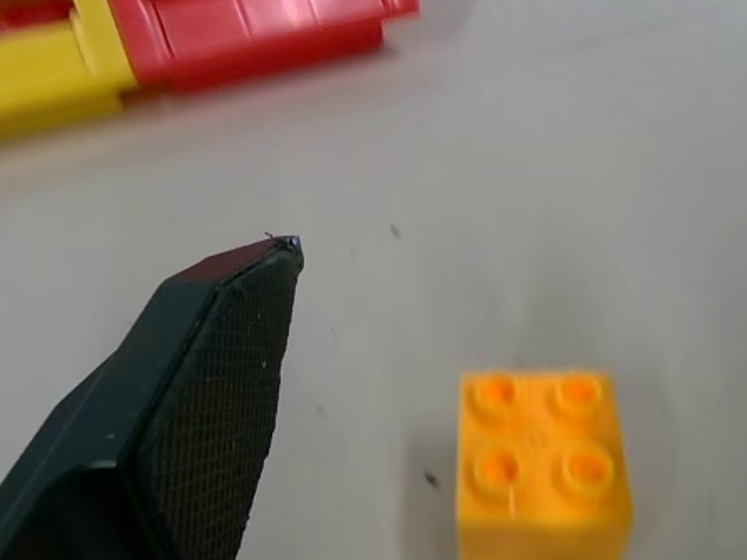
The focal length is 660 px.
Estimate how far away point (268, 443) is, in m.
0.085
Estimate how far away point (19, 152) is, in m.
0.276
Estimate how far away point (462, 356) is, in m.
0.192
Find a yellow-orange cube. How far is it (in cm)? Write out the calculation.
Position in the image: (542, 502)
Edge pixels: (457, 484), (627, 484)
Size in the image = 627 - 457 = 170 px
Physical size ~ 3.2 cm
Depth = focal length * physical size / size in the image = 660 * 3.2 / 170 = 12.4 cm
